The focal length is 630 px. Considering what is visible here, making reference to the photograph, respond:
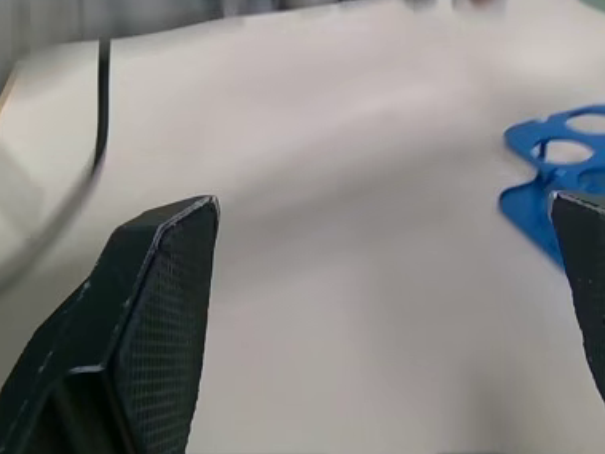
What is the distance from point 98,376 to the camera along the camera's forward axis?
61 mm

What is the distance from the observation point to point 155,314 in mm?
72

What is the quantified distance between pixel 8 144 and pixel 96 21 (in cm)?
26.5

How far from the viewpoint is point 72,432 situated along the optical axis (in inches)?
2.47

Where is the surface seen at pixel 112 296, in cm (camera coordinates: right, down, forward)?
(-2.0, 0.7, 6.9)

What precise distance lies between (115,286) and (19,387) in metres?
0.01

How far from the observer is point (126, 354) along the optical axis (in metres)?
0.07

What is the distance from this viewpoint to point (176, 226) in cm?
8.3

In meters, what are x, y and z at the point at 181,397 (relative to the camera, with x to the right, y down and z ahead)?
(-0.015, 0.021, 0.080)

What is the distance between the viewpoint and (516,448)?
21.2 centimetres

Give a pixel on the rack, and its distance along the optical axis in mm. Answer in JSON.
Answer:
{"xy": [594, 175], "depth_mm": 278}

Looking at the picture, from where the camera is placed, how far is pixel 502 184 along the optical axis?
13.48 inches

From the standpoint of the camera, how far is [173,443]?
76 millimetres

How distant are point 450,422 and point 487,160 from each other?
0.612 ft
